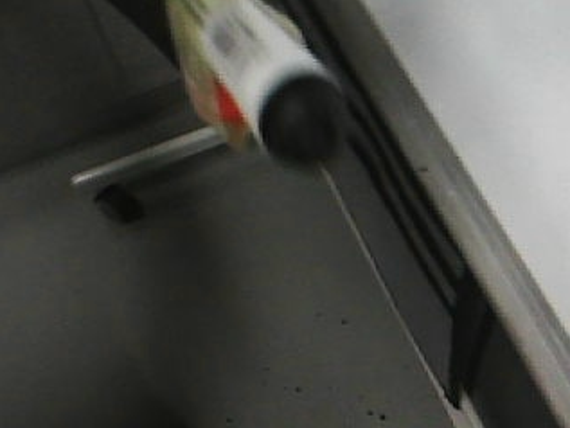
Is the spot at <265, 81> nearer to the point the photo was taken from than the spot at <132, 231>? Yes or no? Yes.
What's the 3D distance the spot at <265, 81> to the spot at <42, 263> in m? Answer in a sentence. That's roughly 1.207 metres.
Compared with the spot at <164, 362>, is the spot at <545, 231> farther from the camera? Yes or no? No.
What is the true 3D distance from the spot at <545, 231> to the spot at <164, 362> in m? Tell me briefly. Best guess: 0.948 metres.
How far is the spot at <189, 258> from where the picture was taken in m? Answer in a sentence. I'd estimate 1.272 metres.
